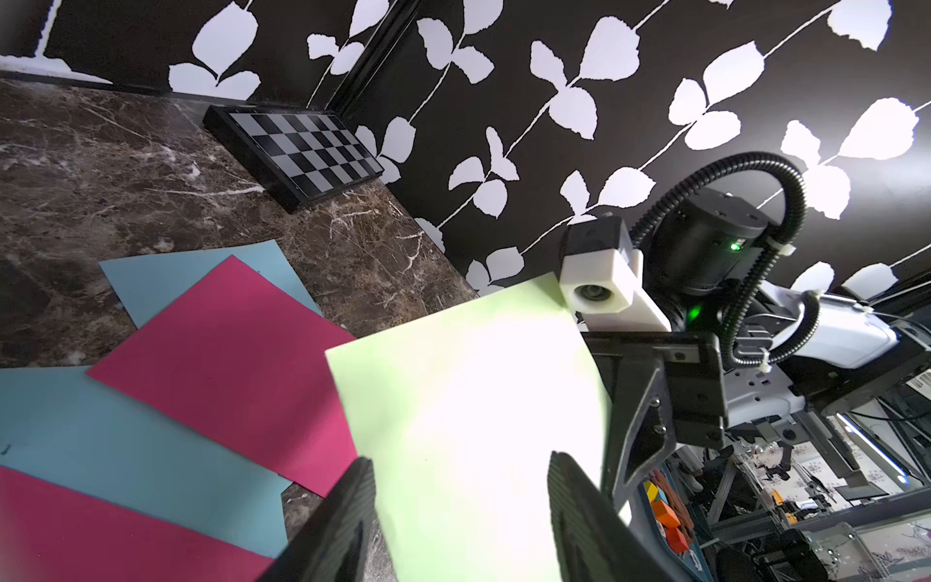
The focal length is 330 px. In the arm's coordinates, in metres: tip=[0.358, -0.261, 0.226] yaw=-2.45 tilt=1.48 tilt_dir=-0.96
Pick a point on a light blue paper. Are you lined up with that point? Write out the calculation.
Light blue paper: at (82, 437)
Spot straight below the gripper: (388, 509)
Gap right in the image ≈ -0.106 m
Gap up in the image ≈ 0.059 m
Image right, in the arm's axes = (cos(yaw), sin(yaw)) = (cos(-2.45), sin(-2.45)) = (-0.770, -0.638)
Image up, in the arm's axes = (-sin(yaw), cos(yaw)) = (0.638, -0.770)
Move = gap right · image right + gap up · image up = -0.106 · (-0.770, -0.638) + 0.059 · (0.638, -0.770) = (0.119, 0.022) m
Goal = tip + move = (0.358, -0.261) + (0.119, 0.022) = (0.477, -0.239) m
Length of the move = √(0.119² + 0.022²) = 0.121 m
Lined up (within 0.02 m)? 0.121 ≥ 0.02, so no
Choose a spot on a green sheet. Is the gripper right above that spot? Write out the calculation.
Green sheet: at (470, 391)
Spot straight below the gripper: (388, 509)
Gap right in the image ≈ 0.017 m
Gap up in the image ≈ 0.041 m
Image right, in the arm's axes = (cos(yaw), sin(yaw)) = (cos(-2.45), sin(-2.45)) = (-0.770, -0.638)
Image up, in the arm's axes = (-sin(yaw), cos(yaw)) = (0.638, -0.770)
Move = gap right · image right + gap up · image up = 0.017 · (-0.770, -0.638) + 0.041 · (0.638, -0.770) = (0.013, -0.042) m
Goal = tip + move = (0.358, -0.261) + (0.013, -0.042) = (0.371, -0.303) m
Length of the move = √(0.013² + (-0.042)²) = 0.044 m
Lined up (within 0.02 m)? 0.044 ≥ 0.02, so no
